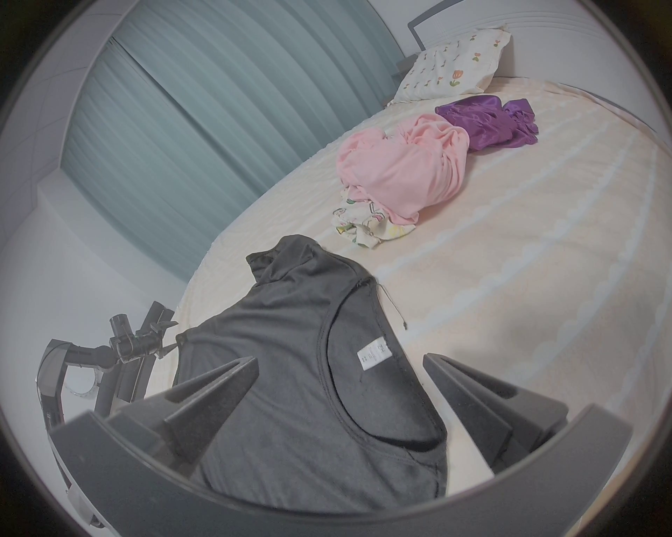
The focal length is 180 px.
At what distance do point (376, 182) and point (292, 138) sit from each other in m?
1.376

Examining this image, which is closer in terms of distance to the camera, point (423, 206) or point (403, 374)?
point (403, 374)

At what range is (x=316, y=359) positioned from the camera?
192 mm

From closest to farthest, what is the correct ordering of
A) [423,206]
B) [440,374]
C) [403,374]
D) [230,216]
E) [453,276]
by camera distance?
[440,374] < [403,374] < [453,276] < [423,206] < [230,216]

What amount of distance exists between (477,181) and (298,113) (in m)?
1.415

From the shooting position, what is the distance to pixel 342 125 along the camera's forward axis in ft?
3.803

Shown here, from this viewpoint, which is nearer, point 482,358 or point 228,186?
point 482,358

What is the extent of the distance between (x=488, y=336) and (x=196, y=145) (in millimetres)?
1898

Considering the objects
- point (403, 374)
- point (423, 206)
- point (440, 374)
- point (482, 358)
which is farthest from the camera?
point (423, 206)

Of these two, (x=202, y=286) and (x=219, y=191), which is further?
(x=219, y=191)

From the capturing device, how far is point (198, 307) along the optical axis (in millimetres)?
575

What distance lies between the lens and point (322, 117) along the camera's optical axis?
1.107 metres

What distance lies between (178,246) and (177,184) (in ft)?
2.567

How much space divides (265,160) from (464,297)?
160.1 cm

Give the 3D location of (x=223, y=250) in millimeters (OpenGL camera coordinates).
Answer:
(-581, 98, -849)

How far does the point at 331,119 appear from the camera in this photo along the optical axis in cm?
112.2

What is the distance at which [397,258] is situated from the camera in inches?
8.39

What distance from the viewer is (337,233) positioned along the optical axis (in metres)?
0.317

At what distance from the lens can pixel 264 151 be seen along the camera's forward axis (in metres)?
1.222

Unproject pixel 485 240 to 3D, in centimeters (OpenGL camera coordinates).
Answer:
(16.0, 3.1, -15.8)

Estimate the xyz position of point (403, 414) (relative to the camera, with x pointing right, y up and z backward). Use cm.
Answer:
(5.4, -11.7, -11.7)

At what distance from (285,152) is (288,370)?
152.0cm

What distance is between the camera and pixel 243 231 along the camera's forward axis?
80.4 cm
